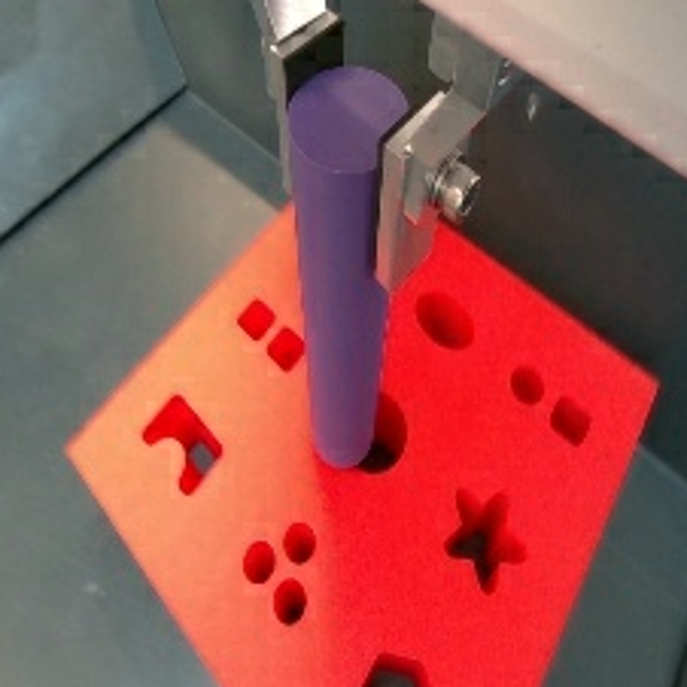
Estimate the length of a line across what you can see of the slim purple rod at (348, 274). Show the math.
Physical size ≈ 14.5 cm
Opposite edges: (348, 68), (348, 466)
Apparent size = 466 - 68 = 398 px
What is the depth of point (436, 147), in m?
0.110
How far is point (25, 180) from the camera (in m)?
0.397
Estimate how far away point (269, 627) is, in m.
0.212
